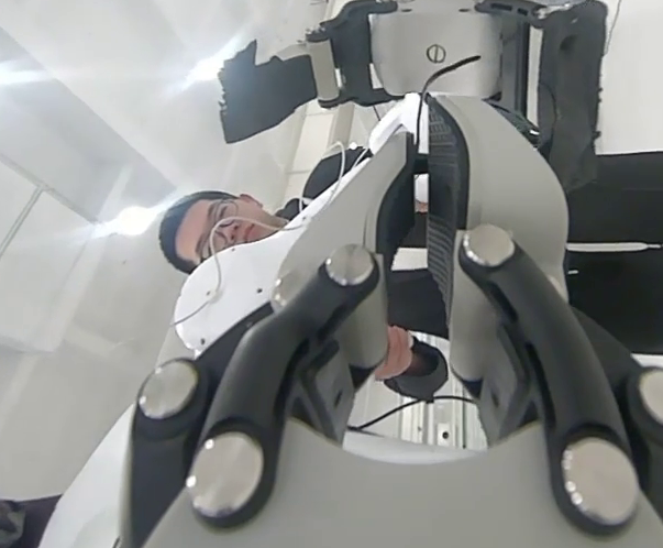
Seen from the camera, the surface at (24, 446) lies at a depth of 407.8 cm.
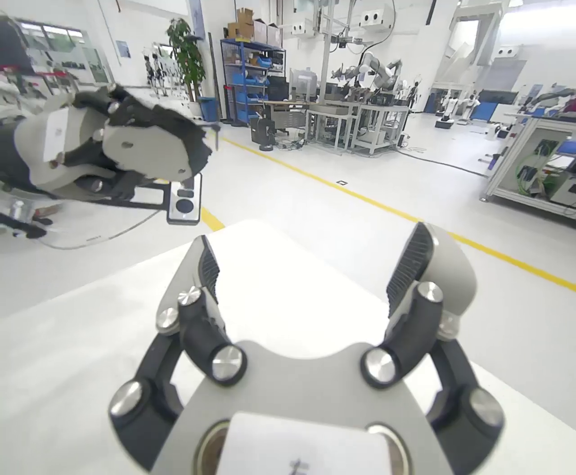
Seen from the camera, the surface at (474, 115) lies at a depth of 563.8 cm.
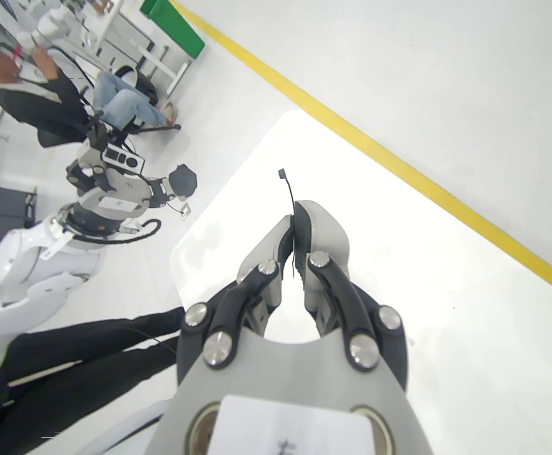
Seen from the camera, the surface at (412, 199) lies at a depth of 32.5 cm.
